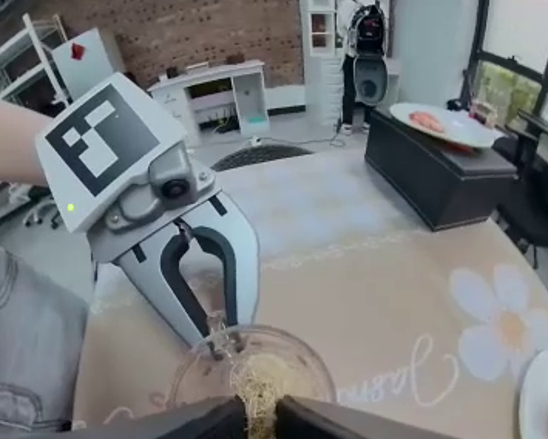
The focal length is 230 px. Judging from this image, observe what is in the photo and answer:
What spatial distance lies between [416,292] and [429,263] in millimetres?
53

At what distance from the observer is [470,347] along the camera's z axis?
0.561 feet

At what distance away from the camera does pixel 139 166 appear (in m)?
0.135

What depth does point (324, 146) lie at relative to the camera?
2.409 meters

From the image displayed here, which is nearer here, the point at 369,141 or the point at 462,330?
the point at 462,330

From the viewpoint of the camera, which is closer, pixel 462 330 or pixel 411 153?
pixel 462 330

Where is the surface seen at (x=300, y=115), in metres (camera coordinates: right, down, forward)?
(0.346, -1.397, 3.136)

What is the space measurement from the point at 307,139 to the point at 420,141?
2.380m

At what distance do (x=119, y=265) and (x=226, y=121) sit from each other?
10.272ft

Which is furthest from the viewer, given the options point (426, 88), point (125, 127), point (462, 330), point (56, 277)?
point (426, 88)

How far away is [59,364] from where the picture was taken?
0.489ft

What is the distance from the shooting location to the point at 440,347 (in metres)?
0.176

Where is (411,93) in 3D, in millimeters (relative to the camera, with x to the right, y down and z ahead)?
(1690, -1656, 2704)

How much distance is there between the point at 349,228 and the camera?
0.307 m

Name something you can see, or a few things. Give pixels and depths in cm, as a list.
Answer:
- cup [249,374]: 9.1 cm

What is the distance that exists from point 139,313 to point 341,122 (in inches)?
116.99

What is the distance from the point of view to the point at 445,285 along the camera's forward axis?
0.751ft

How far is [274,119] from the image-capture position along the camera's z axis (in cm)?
306.1
